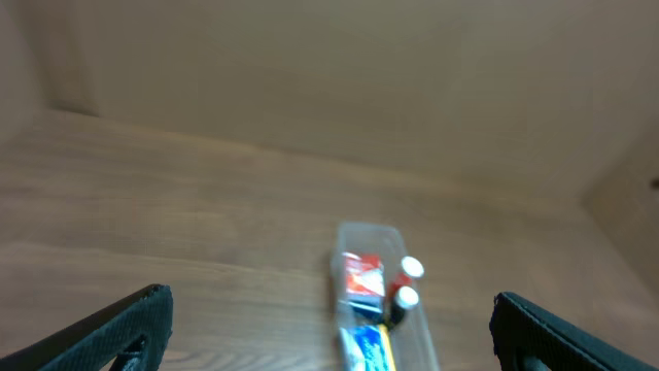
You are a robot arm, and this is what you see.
Tell me how far into the scene pixel (514, 30) sits, measured from the camera. A rough figure will do. -> about 730 mm
Of pixel (307, 334) and pixel (406, 36), which sits deeper in the scene? -> pixel (406, 36)
what depth is the pale wall at (308, 71) at
A rough figure will do. -> about 764 mm
What's the camera depth reading for pixel (406, 329)? A rough figure will do. -> about 636 mm
Identify whichever of pixel (94, 35) and pixel (538, 260) lies farther from the camera. -> pixel (538, 260)
